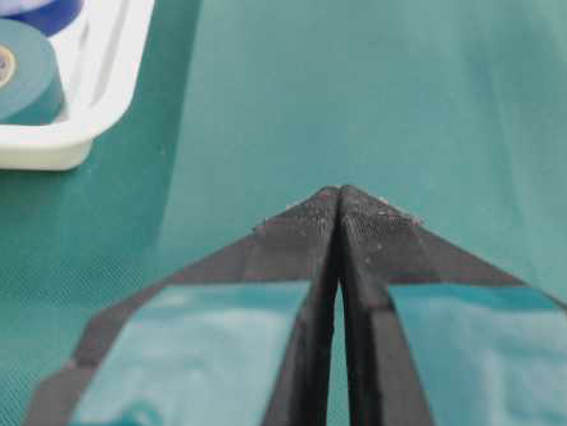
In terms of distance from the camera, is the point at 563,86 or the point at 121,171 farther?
the point at 563,86

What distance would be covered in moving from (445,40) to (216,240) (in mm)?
152

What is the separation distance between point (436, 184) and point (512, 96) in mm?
65

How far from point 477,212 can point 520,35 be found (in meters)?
0.117

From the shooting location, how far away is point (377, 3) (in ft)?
1.236

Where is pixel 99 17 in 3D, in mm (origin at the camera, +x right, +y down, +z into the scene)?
(-81, -86, 357)

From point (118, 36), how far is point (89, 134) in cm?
9.3

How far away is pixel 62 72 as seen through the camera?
0.330m

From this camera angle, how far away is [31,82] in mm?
281

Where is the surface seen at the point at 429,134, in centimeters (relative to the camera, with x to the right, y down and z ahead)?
(5.7, -3.1, 31.8)

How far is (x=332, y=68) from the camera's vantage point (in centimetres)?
34.3

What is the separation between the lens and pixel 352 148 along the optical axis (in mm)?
310

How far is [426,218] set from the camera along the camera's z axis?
28.7cm

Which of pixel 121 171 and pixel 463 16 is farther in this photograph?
pixel 463 16

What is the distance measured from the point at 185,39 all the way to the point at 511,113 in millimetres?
142

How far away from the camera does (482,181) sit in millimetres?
301

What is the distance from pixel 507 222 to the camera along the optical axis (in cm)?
28.8

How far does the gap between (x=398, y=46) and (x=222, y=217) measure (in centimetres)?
12.4

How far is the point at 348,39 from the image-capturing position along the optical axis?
0.356 meters

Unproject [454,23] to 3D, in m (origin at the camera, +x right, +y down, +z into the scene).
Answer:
(0.078, -0.087, 0.368)
